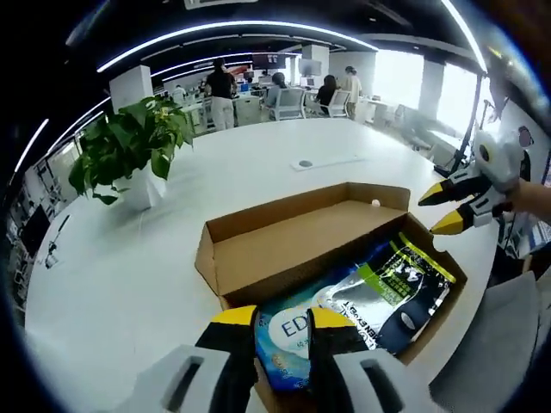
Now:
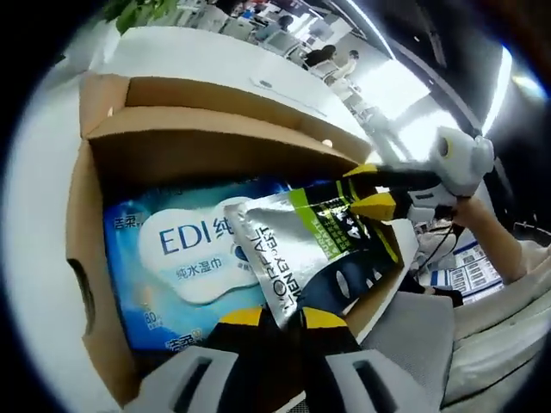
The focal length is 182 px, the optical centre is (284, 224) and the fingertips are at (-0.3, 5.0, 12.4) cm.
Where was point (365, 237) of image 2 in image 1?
[422, 275]
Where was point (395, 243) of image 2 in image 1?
[453, 263]
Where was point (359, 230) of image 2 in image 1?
[416, 272]
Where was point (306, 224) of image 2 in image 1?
[374, 288]
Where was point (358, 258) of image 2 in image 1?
[418, 296]
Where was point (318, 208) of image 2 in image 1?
[381, 271]
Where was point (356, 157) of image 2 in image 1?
[402, 206]
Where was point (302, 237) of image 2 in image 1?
[373, 299]
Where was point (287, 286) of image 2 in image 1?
[367, 334]
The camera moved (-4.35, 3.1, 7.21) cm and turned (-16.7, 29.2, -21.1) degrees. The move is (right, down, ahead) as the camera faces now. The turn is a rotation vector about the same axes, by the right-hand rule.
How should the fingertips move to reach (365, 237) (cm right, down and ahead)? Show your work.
Match in image 1: (422, 275)
Lens distortion: too large to triangulate
Estimated depth ≈ 18.2 cm
Right of the camera ≈ 8.8 cm
Down from the camera ≈ 1.3 cm
From the fingertips = (right, down, depth) - fingertips = (8.8, 1.3, 18.2) - (-0.3, 5.0, 12.4) = (9.1, -3.7, 5.8) cm
If I closed now, would that point be between the fingertips? no
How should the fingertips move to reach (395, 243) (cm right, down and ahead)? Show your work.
Match in image 1: (453, 263)
Lens distortion: too large to triangulate
Estimated depth ≈ 20.6 cm
Right of the camera ≈ 14.6 cm
Down from the camera ≈ 2.4 cm
From the fingertips = (right, down, depth) - fingertips = (14.6, 2.4, 20.6) - (-0.3, 5.0, 12.4) = (14.9, -2.6, 8.2) cm
If I closed now, would that point be between the fingertips? no
